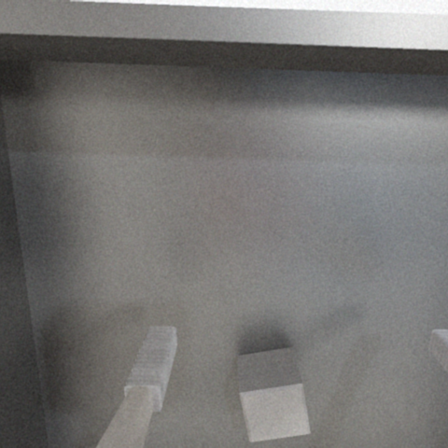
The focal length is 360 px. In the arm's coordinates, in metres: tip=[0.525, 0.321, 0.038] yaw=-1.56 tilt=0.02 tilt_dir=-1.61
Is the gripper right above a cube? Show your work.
Cube: at (272, 395)
Spot straight below the gripper: (285, 289)
Offset right in the image ≈ -0.008 m
Offset up in the image ≈ -0.034 m
Image right, in the arm's axes = (cos(yaw), sin(yaw)) = (cos(-1.56), sin(-1.56)) = (0.011, -1.000)
Image up, in the arm's axes = (-sin(yaw), cos(yaw)) = (1.000, 0.011)
Move = offset right × image right + offset up × image up = -0.008 × (0.011, -1.000) + (-0.034) × (1.000, 0.011) = (-0.034, 0.008) m
Goal = tip + move = (0.525, 0.321) + (-0.034, 0.008) = (0.491, 0.329) m
Distance to move = √((-0.034)² + 0.008²) = 0.035 m
Lined up (within 0.02 m)? 0.035 ≥ 0.02, so no
